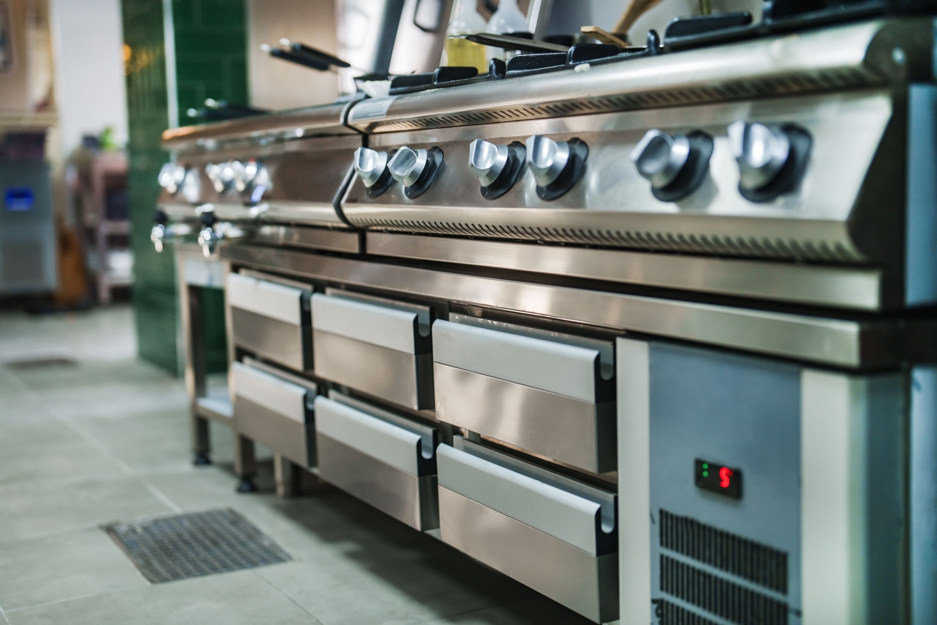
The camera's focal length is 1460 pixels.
- the metal floor drain cover at (194, 545) depth (from camera): 2.89 m
- the surface at (766, 207) or the stainless steel drawer at (528, 390) farther away: The stainless steel drawer at (528, 390)
- the surface at (694, 480)/the surface at (315, 332) farther from lens: The surface at (315, 332)
- measured depth of the surface at (313, 189): 2.61 m
